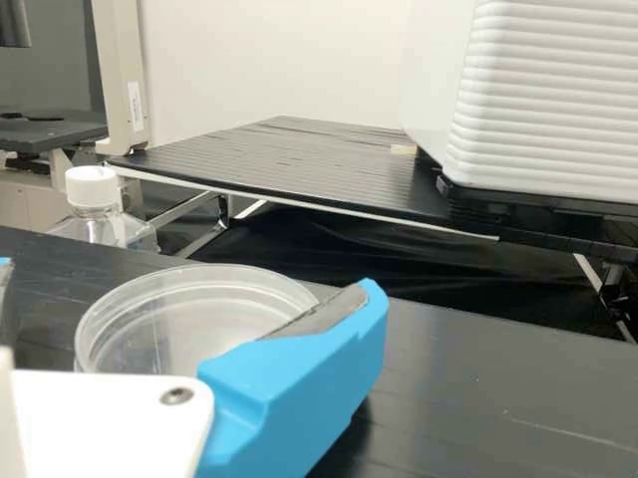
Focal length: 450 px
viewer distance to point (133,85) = 18.3 in.
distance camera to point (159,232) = 27.7 in.
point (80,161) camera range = 19.4 in.
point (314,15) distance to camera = 38.1 in.
